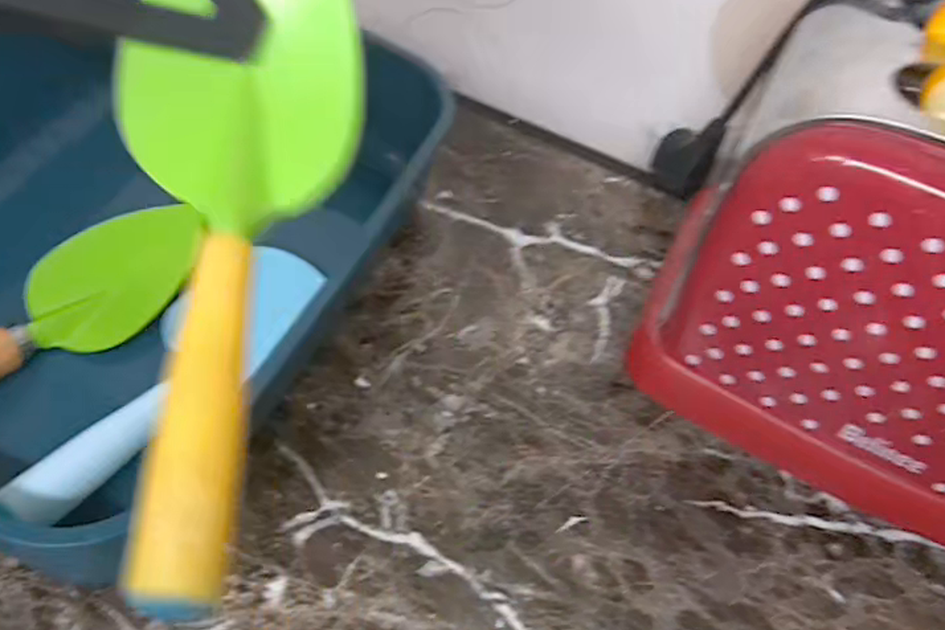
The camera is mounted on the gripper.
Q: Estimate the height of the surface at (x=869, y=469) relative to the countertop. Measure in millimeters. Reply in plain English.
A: Relative to the countertop, the height of the surface at (x=869, y=469) is 38 millimetres.
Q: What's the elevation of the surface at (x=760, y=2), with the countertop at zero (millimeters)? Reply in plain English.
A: The surface at (x=760, y=2) is 113 millimetres above the countertop.
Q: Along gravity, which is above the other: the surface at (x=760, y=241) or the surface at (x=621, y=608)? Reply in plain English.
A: Of the surface at (x=760, y=241) and the surface at (x=621, y=608), the surface at (x=760, y=241) is higher.
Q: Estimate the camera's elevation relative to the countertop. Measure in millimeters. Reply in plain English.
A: The lens's height over the countertop is 399 millimetres.
